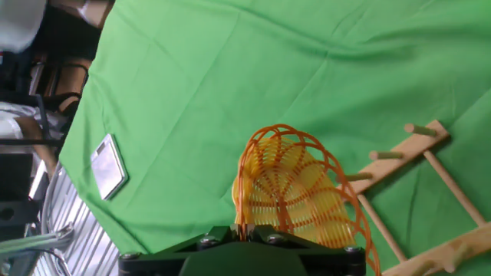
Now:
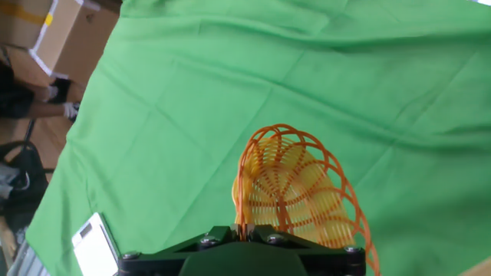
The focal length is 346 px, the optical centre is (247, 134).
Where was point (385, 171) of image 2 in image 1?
[320, 81]
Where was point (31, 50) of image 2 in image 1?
[81, 13]
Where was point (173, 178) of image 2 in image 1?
[164, 100]
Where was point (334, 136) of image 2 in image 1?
[284, 53]
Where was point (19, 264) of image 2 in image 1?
[55, 180]
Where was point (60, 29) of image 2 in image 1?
out of view
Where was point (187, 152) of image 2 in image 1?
[175, 77]
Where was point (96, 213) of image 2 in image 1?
[108, 134]
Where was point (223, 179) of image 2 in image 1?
[200, 98]
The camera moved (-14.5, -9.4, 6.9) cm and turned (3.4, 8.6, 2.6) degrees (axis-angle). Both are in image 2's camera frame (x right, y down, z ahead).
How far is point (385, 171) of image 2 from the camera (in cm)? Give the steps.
Same point in image 1: (320, 81)
Lens distortion: small
With the camera's turn undone = (320, 81) rotated by (-3.4, -8.6, -2.6) degrees = (265, 101)
Disparity in x = 265 − 385 = -120 px
Pixels from centre = 265 − 247 = 18 px
Depth = (focal length × move right − pixels from centre × move ahead) / disparity = (346 × (-14.5) − 18 × 6.9) / (-120) = (-5017 − 124.2) / (-120) = -5141.2 / (-120) = 42.8 cm
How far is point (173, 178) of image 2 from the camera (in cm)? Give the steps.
Same point in image 1: (164, 100)
Lens distortion: small
With the camera's turn undone = (164, 100) rotated by (-3.4, -8.6, -2.6) degrees = (106, 125)
Disparity in x = 106 − 173 = -67 px
Pixels from centre = 106 − 247 = -141 px
Depth = (focal length × move right − pixels from centre × move ahead) / disparity = (346 × (-14.5) − (-141) × 6.9) / (-67) = (-5017 − (-972.9)) / (-67) = -4044.1 / (-67) = 60.4 cm
